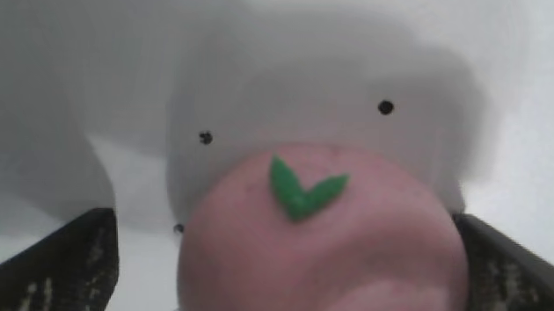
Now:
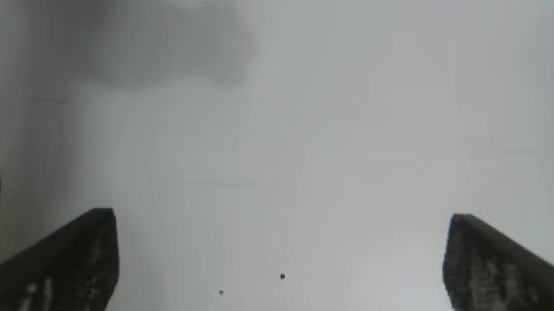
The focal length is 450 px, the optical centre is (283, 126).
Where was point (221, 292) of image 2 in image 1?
[198, 134]
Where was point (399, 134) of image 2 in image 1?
out of view
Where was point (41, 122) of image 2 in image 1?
out of view
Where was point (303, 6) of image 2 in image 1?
out of view
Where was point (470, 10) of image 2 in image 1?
out of view
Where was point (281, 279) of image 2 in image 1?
[373, 108]
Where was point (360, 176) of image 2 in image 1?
out of view
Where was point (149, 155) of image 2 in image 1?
out of view
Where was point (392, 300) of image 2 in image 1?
out of view
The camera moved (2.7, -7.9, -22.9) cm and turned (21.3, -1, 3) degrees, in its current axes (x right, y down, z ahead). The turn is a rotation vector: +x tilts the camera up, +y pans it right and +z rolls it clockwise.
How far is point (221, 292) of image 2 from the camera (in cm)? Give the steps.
In image 1: (198, 134)
Lens distortion: small
Without the rotation = (198, 134) rotated by (-21.3, 1, -3) degrees = (205, 315)
Parallax in y = 315 - 292 = 23 px
Pixels from centre = 315 - 126 = 189 px
Depth = (focal length · move down - pixels from centre · move ahead) / parallax = (450 · (-7.9) - 189 · (-22.9)) / 23 = (-3555 - (-4328.1)) / 23 = 773.1 / 23 = 33.6 cm
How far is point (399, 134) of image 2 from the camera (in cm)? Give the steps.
In image 1: out of view, so can't triangulate
Depth ≈ 34.7 cm
